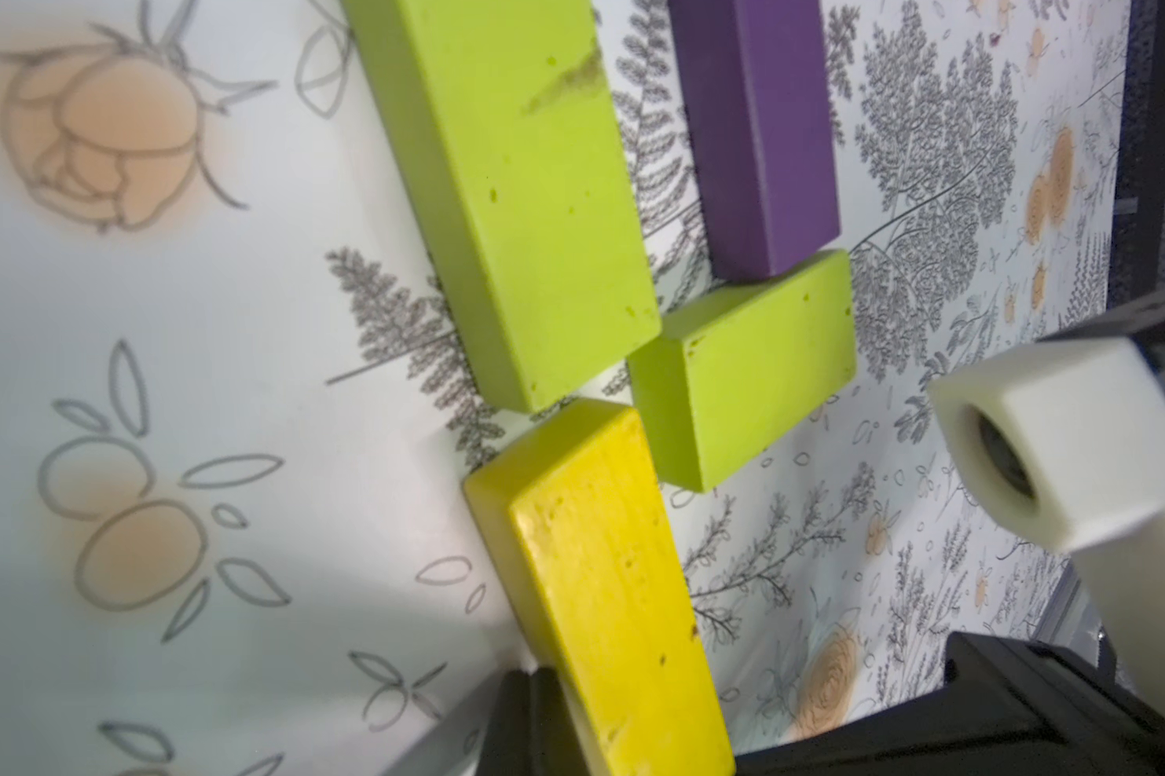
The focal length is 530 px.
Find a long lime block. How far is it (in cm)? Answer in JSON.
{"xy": [469, 9], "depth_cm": 6.3}
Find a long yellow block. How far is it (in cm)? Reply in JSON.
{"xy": [569, 510], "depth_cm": 8.1}
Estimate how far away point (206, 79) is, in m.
0.06
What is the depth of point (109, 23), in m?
0.06
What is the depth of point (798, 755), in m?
0.12
